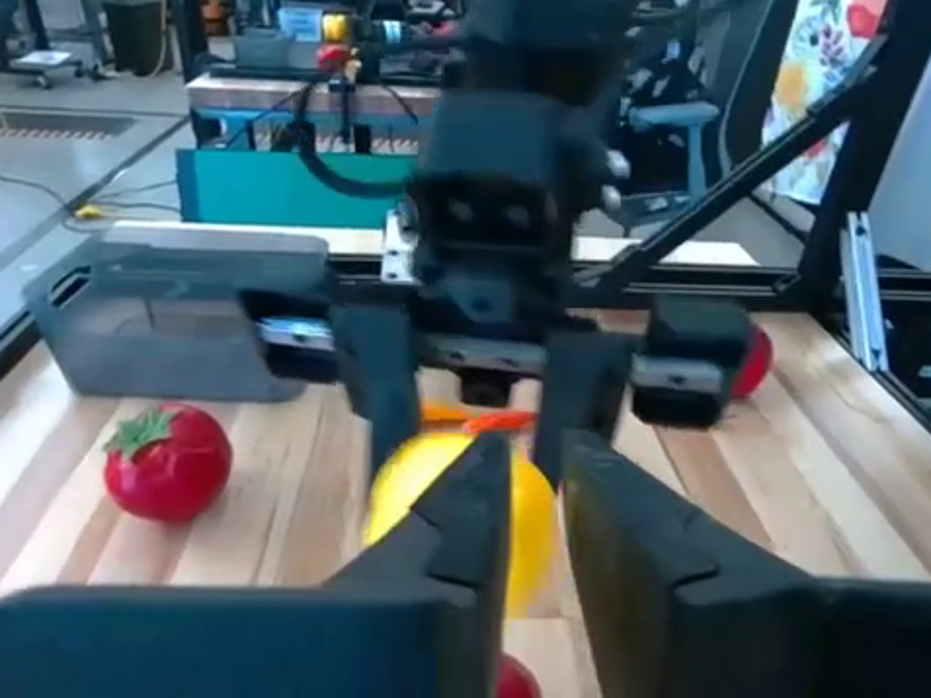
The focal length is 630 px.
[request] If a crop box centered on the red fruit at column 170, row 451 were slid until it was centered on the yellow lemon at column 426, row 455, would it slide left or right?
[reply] right
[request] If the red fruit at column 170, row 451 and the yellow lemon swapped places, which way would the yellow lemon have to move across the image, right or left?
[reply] left
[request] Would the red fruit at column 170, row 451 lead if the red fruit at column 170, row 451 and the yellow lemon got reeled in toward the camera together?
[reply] no
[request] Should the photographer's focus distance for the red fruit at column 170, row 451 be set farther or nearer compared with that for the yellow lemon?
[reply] farther
